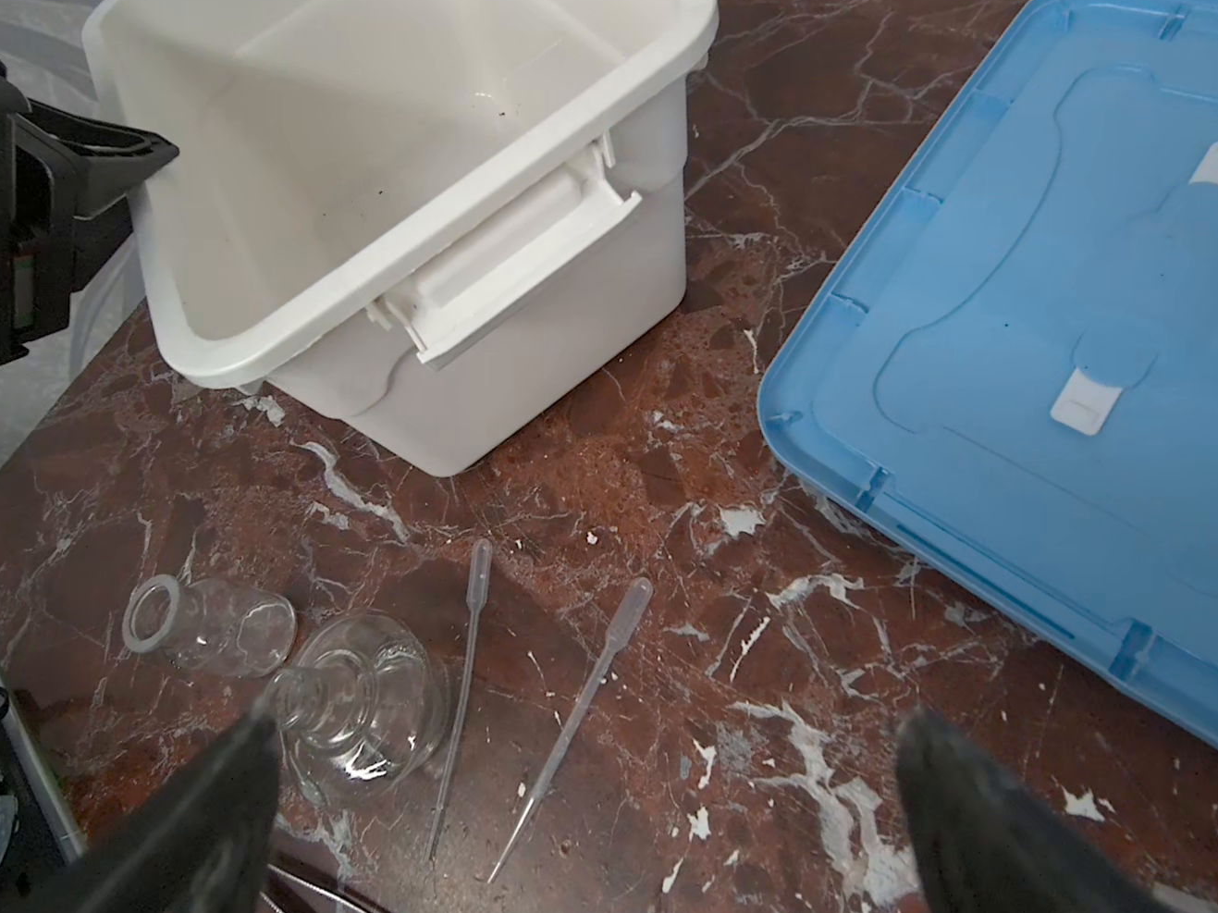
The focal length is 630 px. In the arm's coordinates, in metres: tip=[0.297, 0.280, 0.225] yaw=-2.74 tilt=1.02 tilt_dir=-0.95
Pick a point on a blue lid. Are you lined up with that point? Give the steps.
Blue lid: at (1130, 372)
Where the gripper would land, going straight down: (739, 753)
Gap right in the image ≈ 0.190 m
Gap up in the image ≈ 0.139 m
Image right, in the arm's axes = (cos(yaw), sin(yaw)) = (cos(-2.74), sin(-2.74)) = (-0.920, -0.391)
Image up, in the arm's axes = (-sin(yaw), cos(yaw)) = (0.391, -0.920)
Move = gap right × image right + gap up × image up = 0.190 × (-0.920, -0.391) + 0.139 × (0.391, -0.920) = (-0.120, -0.202) m
Target = tip + move = (0.297, 0.280) + (-0.120, -0.202) = (0.177, 0.078) m
Length of the move = √((-0.120)² + (-0.202)²) = 0.235 m
Lined up (within 0.02 m)? 0.235 ≥ 0.02, so no
